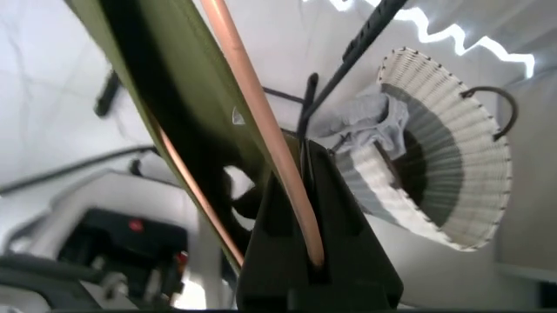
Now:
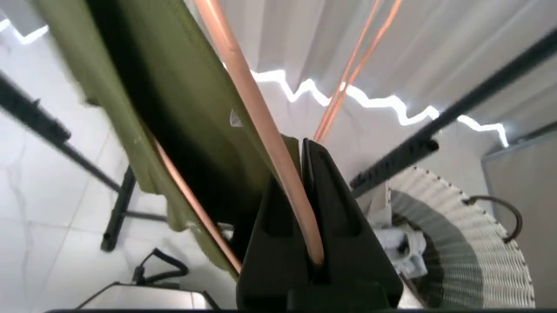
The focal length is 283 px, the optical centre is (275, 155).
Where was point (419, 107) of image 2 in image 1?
[442, 23]
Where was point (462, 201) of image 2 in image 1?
[460, 94]
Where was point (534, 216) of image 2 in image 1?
[538, 148]
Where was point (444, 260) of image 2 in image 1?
[430, 169]
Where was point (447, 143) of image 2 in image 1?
[464, 68]
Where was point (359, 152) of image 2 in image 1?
[367, 61]
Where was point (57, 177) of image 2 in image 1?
[56, 40]
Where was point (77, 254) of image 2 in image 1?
[73, 115]
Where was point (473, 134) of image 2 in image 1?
[495, 63]
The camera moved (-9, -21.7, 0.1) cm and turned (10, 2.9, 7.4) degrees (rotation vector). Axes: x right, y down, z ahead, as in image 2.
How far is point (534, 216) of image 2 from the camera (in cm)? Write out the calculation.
Same point in image 1: (538, 148)
Lens distortion: too large to triangulate
Estimated depth: about 116.2 cm
